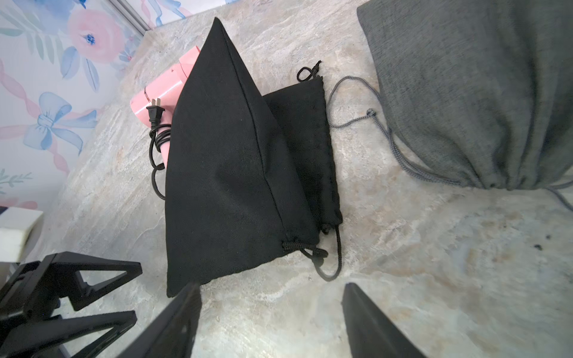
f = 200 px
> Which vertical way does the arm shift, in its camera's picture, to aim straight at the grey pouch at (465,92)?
up
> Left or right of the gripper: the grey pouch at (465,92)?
right
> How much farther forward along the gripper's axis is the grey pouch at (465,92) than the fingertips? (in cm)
12.9
